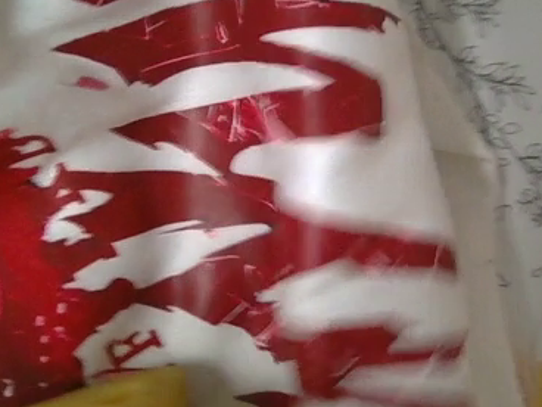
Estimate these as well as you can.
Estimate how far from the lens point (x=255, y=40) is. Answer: 0.086 m
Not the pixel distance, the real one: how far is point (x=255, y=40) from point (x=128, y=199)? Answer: 0.030 m
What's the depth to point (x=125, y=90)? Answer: 0.090 m
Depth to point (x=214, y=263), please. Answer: 0.089 m
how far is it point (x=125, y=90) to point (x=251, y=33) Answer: 0.021 m
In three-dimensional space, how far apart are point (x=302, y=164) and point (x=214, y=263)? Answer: 0.020 m
